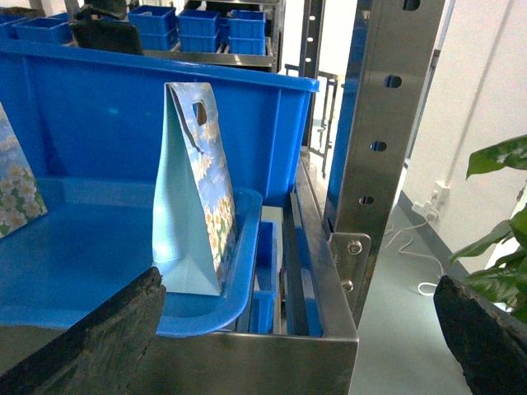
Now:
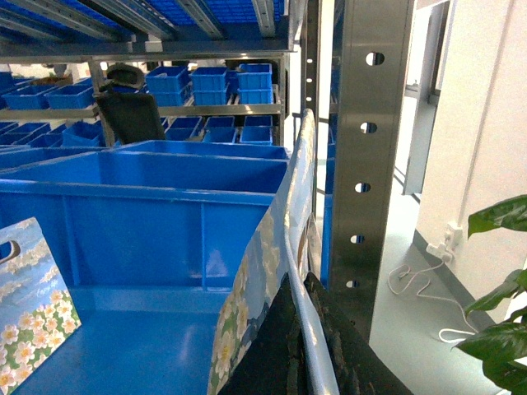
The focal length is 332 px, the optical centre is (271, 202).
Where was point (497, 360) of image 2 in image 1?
hidden
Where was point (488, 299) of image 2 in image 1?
[476, 246]
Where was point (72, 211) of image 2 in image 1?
[36, 81]
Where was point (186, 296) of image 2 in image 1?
hidden
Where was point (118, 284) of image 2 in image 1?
[92, 177]
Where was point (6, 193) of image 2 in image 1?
out of view
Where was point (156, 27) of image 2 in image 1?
out of view
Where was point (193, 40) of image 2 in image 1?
out of view
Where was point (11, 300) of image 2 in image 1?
out of view
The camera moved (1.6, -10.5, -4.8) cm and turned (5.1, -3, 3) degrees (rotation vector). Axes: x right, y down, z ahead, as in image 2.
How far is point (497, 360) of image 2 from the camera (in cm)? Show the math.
Match in image 1: hidden, so can't triangulate
Depth ≈ 90.9 cm
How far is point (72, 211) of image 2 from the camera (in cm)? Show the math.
Match in image 1: (36, 81)
Lens distortion: small
Without the rotation = (36, 81) rotated by (-5.1, 3, -3) degrees = (62, 128)
Disparity in y = 128 − 211 = -83 px
Pixels from centre = 128 − 202 = -74 px
Depth = (focal length × move down − pixels from centre × move ahead) / disparity = (332 × (-10.5) − (-74) × (-4.8)) / (-83) = (-3486 − 355.2) / (-83) = -3841.2 / (-83) = 46.3 cm
